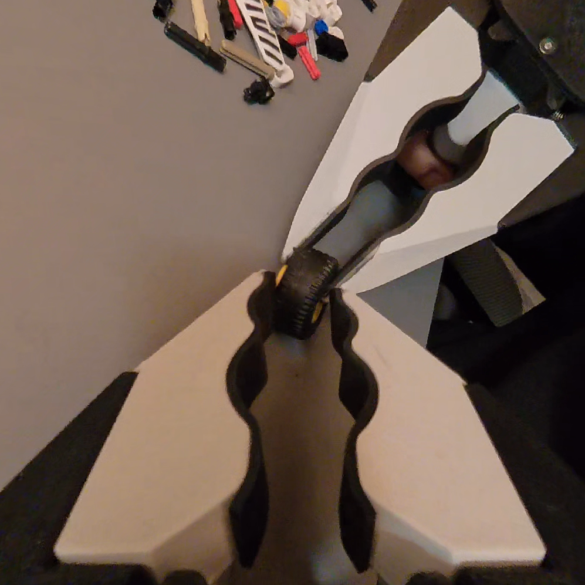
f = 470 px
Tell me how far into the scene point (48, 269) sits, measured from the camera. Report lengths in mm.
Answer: 124 mm
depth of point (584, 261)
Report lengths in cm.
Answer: 32 cm
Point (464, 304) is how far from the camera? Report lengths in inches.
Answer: 17 in
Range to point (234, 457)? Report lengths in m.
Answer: 0.08 m
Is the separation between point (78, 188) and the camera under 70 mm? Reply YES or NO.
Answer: NO
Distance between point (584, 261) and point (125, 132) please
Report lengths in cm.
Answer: 31 cm
